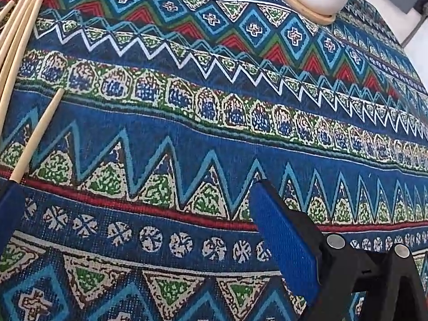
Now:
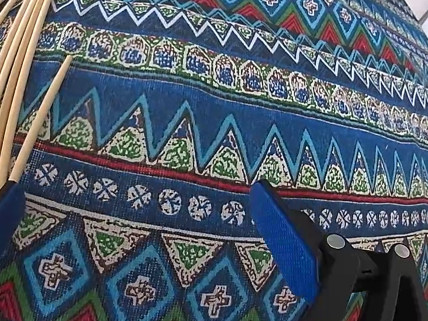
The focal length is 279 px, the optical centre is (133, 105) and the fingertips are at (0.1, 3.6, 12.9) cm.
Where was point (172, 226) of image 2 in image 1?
[153, 263]
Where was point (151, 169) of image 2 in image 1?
[132, 206]
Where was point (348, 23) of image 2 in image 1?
[332, 53]
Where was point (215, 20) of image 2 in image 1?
[198, 51]
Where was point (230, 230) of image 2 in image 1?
[211, 266]
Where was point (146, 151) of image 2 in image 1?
[127, 188]
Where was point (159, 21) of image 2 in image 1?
[142, 52]
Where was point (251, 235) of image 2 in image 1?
[232, 270]
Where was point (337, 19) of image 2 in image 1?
[321, 49]
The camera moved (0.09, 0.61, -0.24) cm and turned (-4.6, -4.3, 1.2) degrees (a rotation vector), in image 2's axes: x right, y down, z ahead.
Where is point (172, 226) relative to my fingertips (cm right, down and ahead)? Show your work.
Same point in image 1: (153, 263)
Lens distortion: too large to triangulate
Estimated depth ≈ 11.1 cm
Right of the camera ≈ 1.7 cm
Down from the camera ≈ 5.2 cm
From the fingertips = (right, down, depth) − fingertips = (1.7, 5.2, 11.1) − (0.1, 3.6, 12.9) = (1.6, 1.6, -1.8) cm
Between the fingers? maybe
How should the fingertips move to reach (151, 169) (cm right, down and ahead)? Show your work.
Same point in image 1: (132, 206)
Lens distortion: too large to triangulate
Estimated depth ≈ 12.3 cm
Right of the camera = (x − centre x) × depth / focal length = (151 − 133) × 12.3 / 279 = 0.8 cm
Down from the camera = (y − centre y) × depth / focal length = (169 − 105) × 12.3 / 279 = 2.8 cm
From the fingertips = (right, down, depth) − fingertips = (0.8, 2.8, 12.3) − (0.1, 3.6, 12.9) = (0.7, -0.8, -0.6) cm
Between the fingers? yes
